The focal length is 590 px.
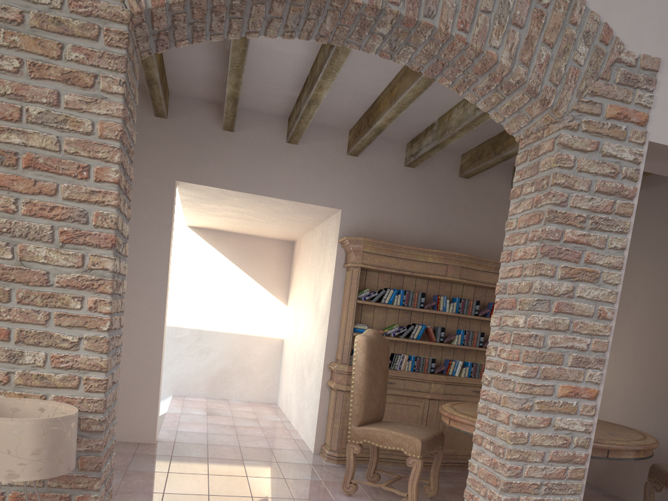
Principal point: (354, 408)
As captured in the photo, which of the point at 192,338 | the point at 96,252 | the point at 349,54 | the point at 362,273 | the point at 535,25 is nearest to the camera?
the point at 96,252

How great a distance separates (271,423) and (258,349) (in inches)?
66.5

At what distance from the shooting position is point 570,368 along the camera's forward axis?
109 inches

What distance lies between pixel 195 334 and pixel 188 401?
0.95 meters

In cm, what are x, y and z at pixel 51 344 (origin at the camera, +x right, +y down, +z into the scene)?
(-113, -24, 222)

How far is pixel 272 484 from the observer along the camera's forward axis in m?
4.42

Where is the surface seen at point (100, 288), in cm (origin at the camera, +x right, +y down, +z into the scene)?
(-96, -45, 222)

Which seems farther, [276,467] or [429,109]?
[276,467]

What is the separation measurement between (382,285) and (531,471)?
9.94ft

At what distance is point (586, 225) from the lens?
2.67 metres

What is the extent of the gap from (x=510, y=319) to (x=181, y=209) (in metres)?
6.04

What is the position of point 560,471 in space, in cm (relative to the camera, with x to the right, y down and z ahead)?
(100, 30, 285)

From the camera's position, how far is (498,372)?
294 centimetres

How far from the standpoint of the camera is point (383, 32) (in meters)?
2.48

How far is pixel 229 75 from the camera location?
3.74 metres

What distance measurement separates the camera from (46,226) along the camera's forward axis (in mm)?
2147

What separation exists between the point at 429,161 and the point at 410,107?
0.97m

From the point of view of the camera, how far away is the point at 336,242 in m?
5.33

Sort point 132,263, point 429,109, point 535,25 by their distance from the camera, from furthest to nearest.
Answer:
point 132,263
point 429,109
point 535,25

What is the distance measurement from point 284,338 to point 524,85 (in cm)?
590

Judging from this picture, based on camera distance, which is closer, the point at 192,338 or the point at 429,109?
the point at 429,109

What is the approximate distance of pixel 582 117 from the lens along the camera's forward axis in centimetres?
258

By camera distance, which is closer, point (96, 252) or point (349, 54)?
point (96, 252)
